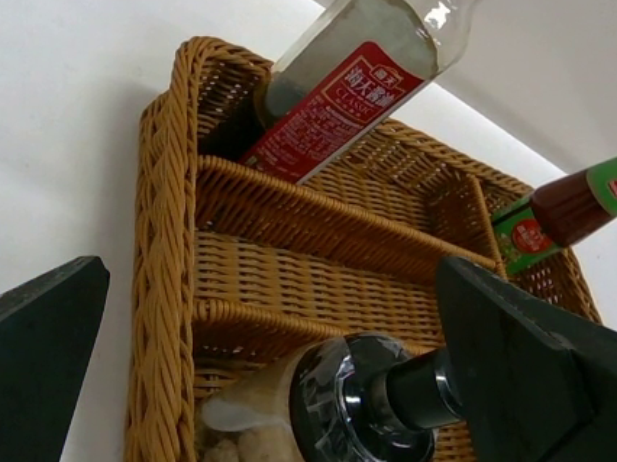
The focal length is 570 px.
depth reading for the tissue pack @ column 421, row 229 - tissue pack not visible
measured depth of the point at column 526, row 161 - 74.3 centimetres
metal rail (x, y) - no metal rail visible
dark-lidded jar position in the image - column 326, row 432
